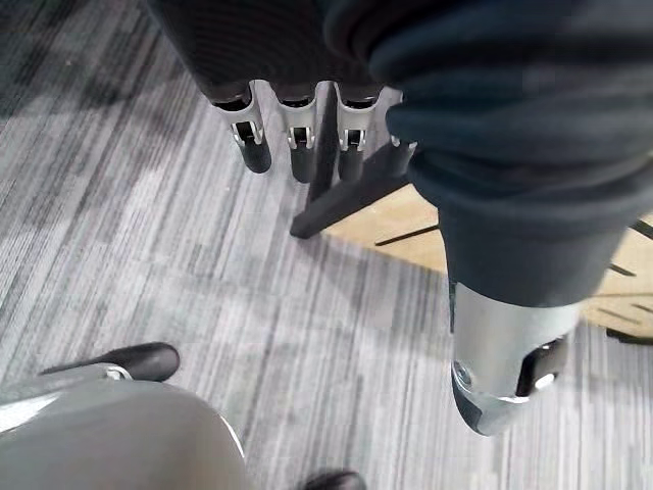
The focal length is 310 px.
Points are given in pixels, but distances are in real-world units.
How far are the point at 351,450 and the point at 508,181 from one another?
703 mm

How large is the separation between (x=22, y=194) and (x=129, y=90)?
0.255 metres

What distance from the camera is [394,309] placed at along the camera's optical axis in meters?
0.731

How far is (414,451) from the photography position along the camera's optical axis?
69.4 cm

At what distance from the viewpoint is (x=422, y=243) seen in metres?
0.543

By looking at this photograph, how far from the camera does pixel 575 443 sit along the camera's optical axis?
2.997 ft

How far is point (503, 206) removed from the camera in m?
0.068

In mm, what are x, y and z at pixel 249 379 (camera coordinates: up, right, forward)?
(-232, -160, 575)

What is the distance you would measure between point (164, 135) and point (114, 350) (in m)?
0.391

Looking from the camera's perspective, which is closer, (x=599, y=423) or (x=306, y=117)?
(x=306, y=117)

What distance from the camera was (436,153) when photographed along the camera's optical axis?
0.072 meters

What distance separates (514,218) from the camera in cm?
6.8

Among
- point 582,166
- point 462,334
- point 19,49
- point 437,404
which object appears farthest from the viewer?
point 437,404

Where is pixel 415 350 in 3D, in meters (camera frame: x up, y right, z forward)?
(-0.230, 0.192, 0.738)

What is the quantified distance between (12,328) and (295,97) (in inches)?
23.61

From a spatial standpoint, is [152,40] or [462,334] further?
[152,40]

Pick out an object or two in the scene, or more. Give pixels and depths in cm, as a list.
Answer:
- slotted wooden panel [403, 224]: 47.2 cm
- black frame leg [341, 199]: 43.2 cm
- grey plank floor [153, 234]: 54.9 cm

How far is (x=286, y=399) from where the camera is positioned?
0.596 m
